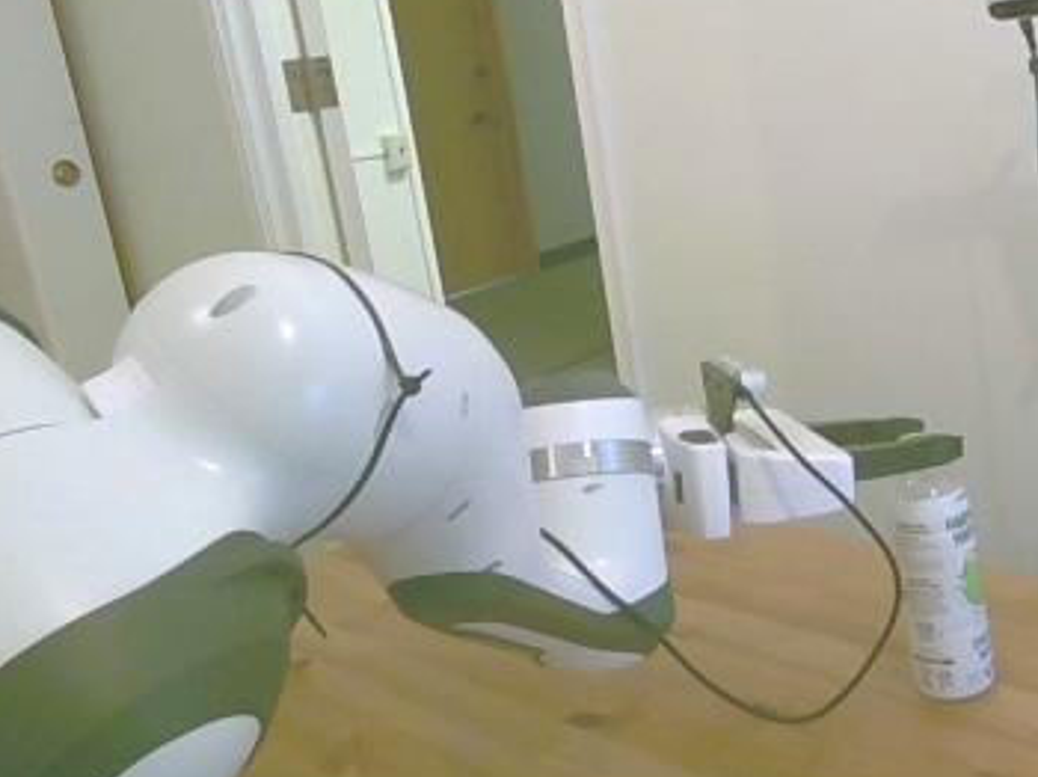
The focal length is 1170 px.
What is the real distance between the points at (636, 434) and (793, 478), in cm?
10.9
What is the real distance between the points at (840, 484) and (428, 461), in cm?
27.8
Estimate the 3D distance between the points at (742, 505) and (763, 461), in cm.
3.3
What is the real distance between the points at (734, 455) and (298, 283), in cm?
31.0
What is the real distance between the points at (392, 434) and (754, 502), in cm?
25.9
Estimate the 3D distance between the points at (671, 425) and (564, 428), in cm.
12.5
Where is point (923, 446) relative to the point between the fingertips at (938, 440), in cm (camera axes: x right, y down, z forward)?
-2.0, 0.0, -4.6
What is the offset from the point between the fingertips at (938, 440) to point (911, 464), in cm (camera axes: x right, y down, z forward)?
-2.9, 1.2, -4.8
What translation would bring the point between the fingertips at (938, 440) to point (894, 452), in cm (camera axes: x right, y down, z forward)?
-4.2, 0.4, -5.3
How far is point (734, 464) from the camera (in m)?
0.752
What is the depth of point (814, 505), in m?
0.745
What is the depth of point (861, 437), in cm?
88.2
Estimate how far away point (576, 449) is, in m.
0.680
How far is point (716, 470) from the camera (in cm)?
74.4
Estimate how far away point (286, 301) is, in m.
0.546
